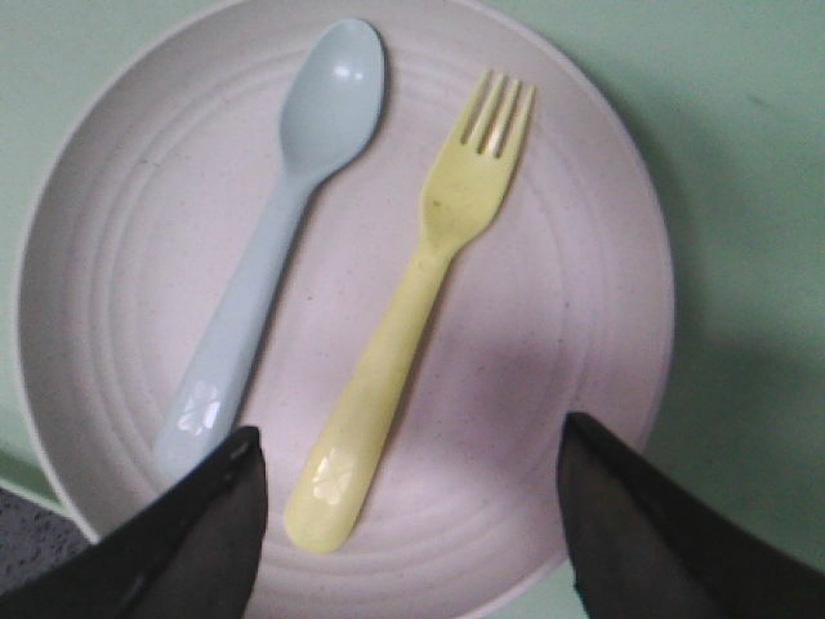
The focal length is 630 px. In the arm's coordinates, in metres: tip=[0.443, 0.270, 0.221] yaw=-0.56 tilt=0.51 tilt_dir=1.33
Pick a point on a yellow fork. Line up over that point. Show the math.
Yellow fork: at (471, 173)
Where the gripper would land: (470, 428)
Error right in the image ≈ 0.003 m
Error up in the image ≈ 0.082 m
Image right, in the arm's axes = (cos(yaw), sin(yaw)) = (cos(-0.56), sin(-0.56)) = (0.847, -0.531)
Image up, in the arm's axes = (-sin(yaw), cos(yaw)) = (0.531, 0.847)
Move = error right × image right + error up × image up = 0.003 × (0.847, -0.531) + 0.082 × (0.531, 0.847) = (0.046, 0.068) m
Goal = tip + move = (0.443, 0.270) + (0.046, 0.068) = (0.489, 0.338) m
Distance to move = √(0.046² + 0.068²) = 0.082 m
Lined up before moving (within 0.02 m)? 0.082 ≥ 0.02, so no
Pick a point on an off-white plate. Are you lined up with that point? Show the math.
Off-white plate: at (554, 323)
Where the gripper would land: (470, 428)
Error right in the image ≈ 0.028 m
Error up in the image ≈ 0.033 m
Image right, in the arm's axes = (cos(yaw), sin(yaw)) = (cos(-0.56), sin(-0.56)) = (0.847, -0.531)
Image up, in the arm's axes = (-sin(yaw), cos(yaw)) = (0.531, 0.847)
Move = error right × image right + error up × image up = 0.028 × (0.847, -0.531) + 0.033 × (0.531, 0.847) = (0.041, 0.013) m
Goal = tip + move = (0.443, 0.270) + (0.041, 0.013) = (0.484, 0.283) m
Distance to move = √(0.041² + 0.013²) = 0.043 m
Lined up (within 0.02 m)? 0.043 ≥ 0.02, so no
